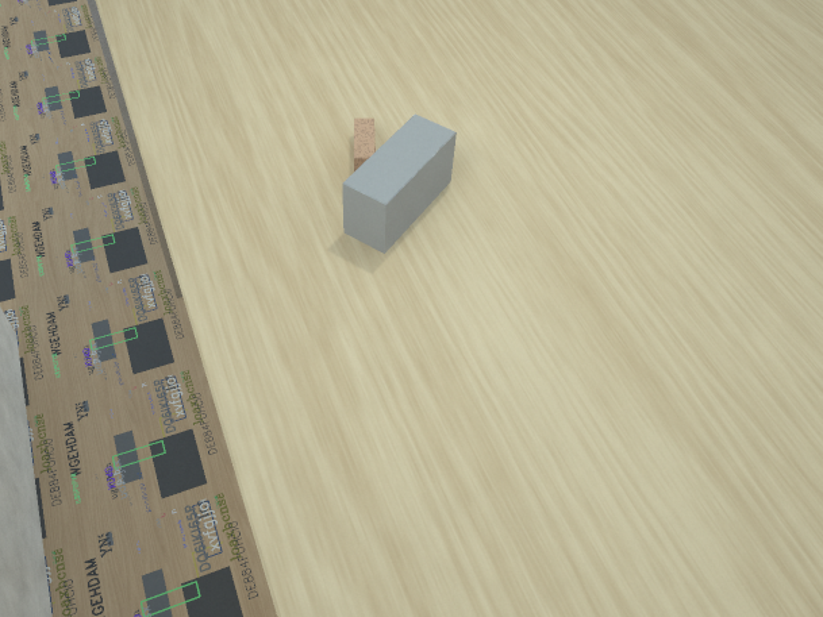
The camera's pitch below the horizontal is 52 degrees.
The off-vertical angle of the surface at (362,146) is 90 degrees.
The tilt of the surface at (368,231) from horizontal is 90 degrees.
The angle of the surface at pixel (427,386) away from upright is 90 degrees.
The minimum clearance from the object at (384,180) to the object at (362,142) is 1.8 centimeters.
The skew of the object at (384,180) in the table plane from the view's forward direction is 29 degrees.
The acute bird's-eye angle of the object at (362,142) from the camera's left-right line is 87 degrees.
